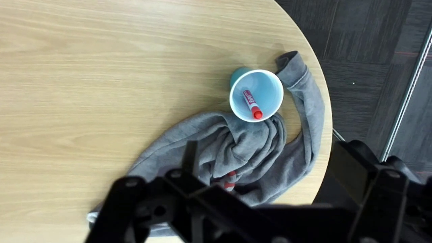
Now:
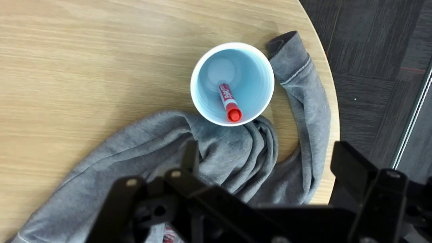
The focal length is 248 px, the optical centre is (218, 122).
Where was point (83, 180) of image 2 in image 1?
[148, 163]
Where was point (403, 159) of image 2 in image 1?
[398, 135]
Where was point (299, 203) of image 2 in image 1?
[302, 173]
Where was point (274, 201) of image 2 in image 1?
[285, 172]
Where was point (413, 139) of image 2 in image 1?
[407, 117]
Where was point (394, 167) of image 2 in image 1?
[390, 143]
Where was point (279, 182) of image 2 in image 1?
[287, 157]
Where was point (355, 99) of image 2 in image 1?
[353, 83]
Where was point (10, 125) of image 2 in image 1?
[98, 127]
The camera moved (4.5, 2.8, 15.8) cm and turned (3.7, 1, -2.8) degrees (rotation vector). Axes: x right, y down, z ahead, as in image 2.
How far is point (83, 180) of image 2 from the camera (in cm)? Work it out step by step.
Match in image 1: (148, 163)
Lens distortion: small
With the camera's turn undone = (148, 163) rotated by (-3.7, -1, 2.8) degrees = (140, 176)
Disparity in x = 140 - 83 = 57 px
Pixels from centre = 140 - 218 = -78 px
Depth = (focal length * move right - pixels from centre * move ahead) / disparity = (248 * 4.5 - (-78) * 15.8) / 57 = (1116 - (-1232.4)) / 57 = 2348.4 / 57 = 41.2 cm
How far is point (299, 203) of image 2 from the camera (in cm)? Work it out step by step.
Match in image 1: (302, 173)
Lens distortion: small
With the camera's turn undone = (302, 173) rotated by (-3.7, -1, 2.8) degrees = (296, 194)
Disparity in y = 194 - 203 = -9 px, too small to triangulate
Estimated depth: about 44.4 cm
